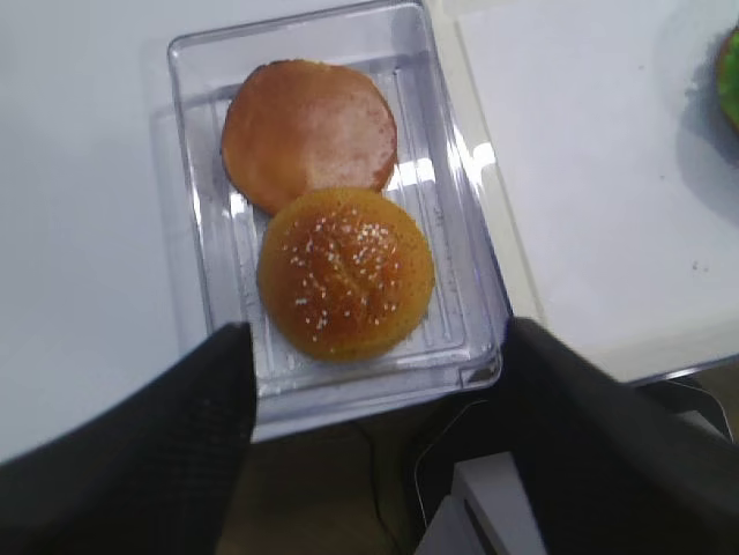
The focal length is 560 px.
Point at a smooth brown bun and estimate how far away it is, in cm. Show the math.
Position in the image: (307, 134)
Edges: (222, 151), (390, 111)
Size in the image = √((390 - 222)² + (151 - 111)²) = 173 px
True size ≈ 9.3 cm
Depth = focal length · true size / size in the image = 560 · 9.3 / 173 = 30.1 cm
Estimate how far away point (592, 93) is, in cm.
32.0
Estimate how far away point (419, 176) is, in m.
0.322
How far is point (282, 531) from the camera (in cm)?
103.3
